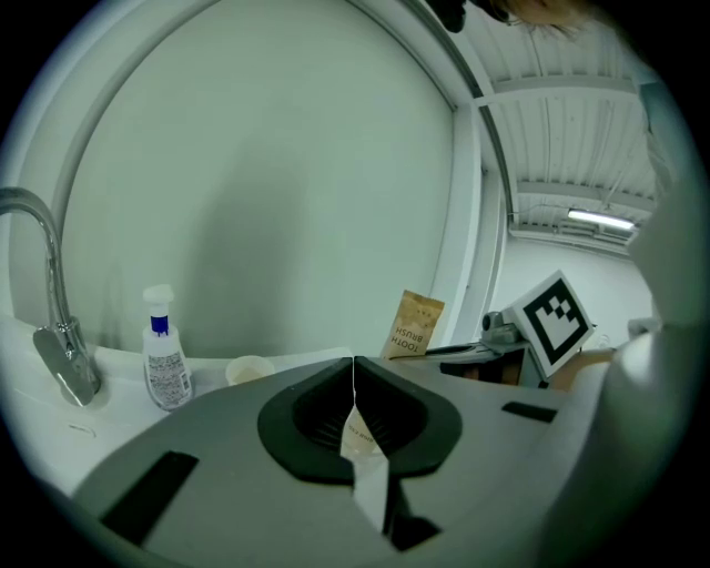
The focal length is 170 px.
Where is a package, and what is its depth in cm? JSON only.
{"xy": [417, 314], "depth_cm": 16.4}
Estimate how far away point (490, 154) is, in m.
1.20
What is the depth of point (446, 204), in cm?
91.5
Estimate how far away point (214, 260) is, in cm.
30.5
